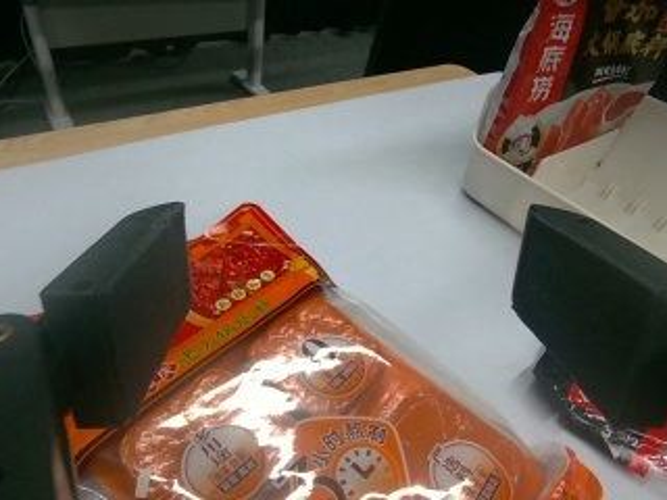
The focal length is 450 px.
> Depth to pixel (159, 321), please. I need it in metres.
The camera sees pixel (159, 321) at a depth of 0.086 m.
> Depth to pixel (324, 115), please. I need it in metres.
The camera sees pixel (324, 115) at a depth of 0.459 m.
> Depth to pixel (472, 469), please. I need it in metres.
The camera sees pixel (472, 469) at a depth of 0.197 m.
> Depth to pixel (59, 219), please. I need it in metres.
The camera sees pixel (59, 219) at a depth of 0.296 m.
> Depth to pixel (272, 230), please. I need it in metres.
The camera sees pixel (272, 230) at a depth of 0.303 m.
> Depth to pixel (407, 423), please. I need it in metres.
The camera sees pixel (407, 423) at a depth of 0.210 m.
